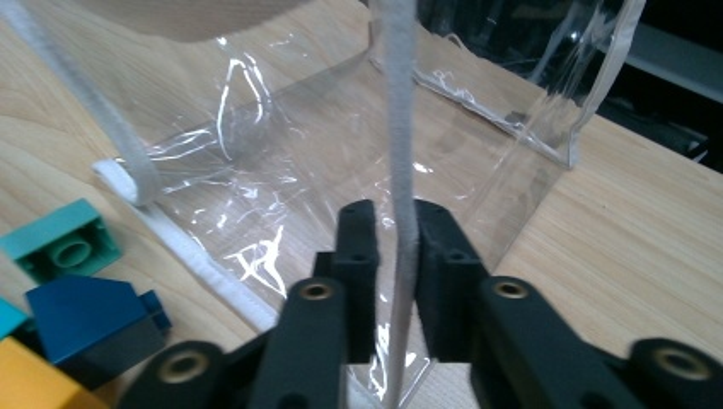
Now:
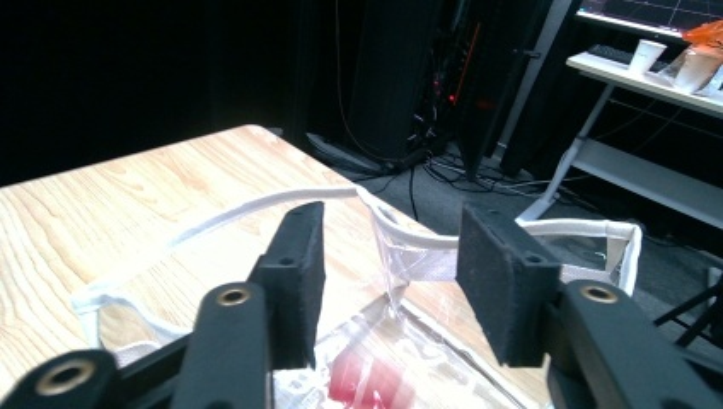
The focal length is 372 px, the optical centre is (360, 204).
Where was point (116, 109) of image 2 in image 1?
out of view
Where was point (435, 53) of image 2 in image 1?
out of view
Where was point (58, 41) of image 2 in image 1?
out of view
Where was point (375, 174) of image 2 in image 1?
hidden
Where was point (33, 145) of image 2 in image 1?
out of view
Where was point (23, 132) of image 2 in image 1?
out of view
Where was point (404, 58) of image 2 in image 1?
out of view
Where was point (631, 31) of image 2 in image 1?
out of view
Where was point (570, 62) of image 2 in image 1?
out of view
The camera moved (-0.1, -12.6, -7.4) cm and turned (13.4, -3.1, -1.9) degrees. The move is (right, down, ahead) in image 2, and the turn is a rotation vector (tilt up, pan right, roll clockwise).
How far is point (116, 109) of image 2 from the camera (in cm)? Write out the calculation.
Match in image 1: out of view, so can't triangulate
Depth by eye ≈ 120.9 cm
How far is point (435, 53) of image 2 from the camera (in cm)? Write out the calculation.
Match in image 1: out of view, so can't triangulate
Depth by eye ≈ 182.4 cm
